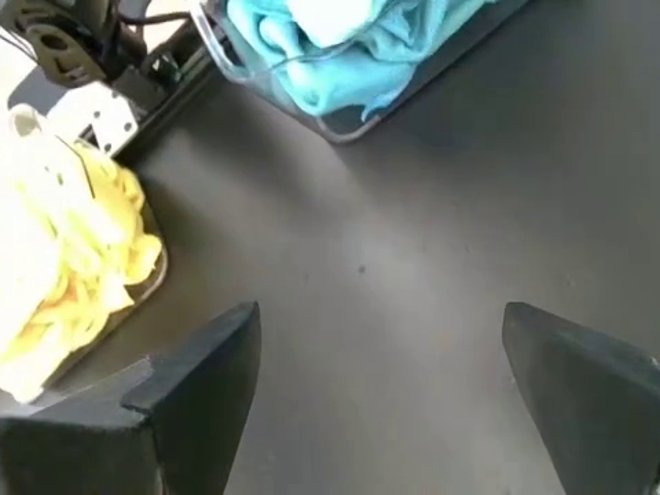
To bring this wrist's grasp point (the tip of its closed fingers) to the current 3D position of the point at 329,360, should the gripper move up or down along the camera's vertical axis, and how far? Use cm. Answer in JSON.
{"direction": "down", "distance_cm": 5.7}

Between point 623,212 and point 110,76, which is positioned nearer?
point 623,212

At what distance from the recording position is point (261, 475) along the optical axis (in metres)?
0.303

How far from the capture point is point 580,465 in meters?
0.077

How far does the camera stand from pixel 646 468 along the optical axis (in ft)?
0.202

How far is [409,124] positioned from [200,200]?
0.196 m

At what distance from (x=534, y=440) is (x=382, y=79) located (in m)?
0.240

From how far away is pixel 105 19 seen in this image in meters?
0.360

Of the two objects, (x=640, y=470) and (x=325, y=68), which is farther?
(x=325, y=68)

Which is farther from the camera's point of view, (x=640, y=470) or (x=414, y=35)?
(x=414, y=35)

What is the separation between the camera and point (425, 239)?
0.952 feet

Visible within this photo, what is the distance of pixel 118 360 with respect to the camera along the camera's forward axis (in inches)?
15.68

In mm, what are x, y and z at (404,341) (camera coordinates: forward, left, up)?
(279, -47, -59)

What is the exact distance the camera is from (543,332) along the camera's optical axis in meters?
0.087

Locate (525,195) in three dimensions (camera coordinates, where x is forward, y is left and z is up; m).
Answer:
(0.266, -0.119, 0.031)

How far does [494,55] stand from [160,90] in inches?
11.70

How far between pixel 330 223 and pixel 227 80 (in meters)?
0.195

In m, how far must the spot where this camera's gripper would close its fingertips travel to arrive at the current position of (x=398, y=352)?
0.179

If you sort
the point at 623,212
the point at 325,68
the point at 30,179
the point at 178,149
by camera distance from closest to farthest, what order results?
the point at 623,212
the point at 325,68
the point at 30,179
the point at 178,149

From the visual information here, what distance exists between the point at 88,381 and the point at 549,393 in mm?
429

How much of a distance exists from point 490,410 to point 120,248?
303 mm

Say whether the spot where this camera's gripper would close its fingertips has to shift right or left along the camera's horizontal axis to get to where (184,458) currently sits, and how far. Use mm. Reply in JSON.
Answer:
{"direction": "left", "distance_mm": 36}

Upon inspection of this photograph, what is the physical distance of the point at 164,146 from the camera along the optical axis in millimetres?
443

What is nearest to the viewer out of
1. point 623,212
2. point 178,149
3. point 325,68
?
point 623,212

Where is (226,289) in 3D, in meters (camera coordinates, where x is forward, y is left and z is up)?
(0.360, 0.083, -0.034)

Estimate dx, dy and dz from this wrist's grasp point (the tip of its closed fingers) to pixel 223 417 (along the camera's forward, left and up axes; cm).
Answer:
(-2.7, 3.4, -1.1)

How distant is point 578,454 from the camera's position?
78 mm
